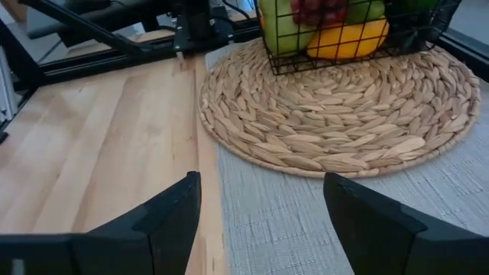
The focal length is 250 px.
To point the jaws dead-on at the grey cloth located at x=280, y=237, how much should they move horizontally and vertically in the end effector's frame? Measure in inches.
right by 0.9 inches, down by 4.0 inches
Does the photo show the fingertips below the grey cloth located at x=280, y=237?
no
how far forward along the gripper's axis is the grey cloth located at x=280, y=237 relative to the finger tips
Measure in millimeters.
78 millimeters
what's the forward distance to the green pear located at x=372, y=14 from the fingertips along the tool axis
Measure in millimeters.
253 millimeters
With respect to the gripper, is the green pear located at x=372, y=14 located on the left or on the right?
right
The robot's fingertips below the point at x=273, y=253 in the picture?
no
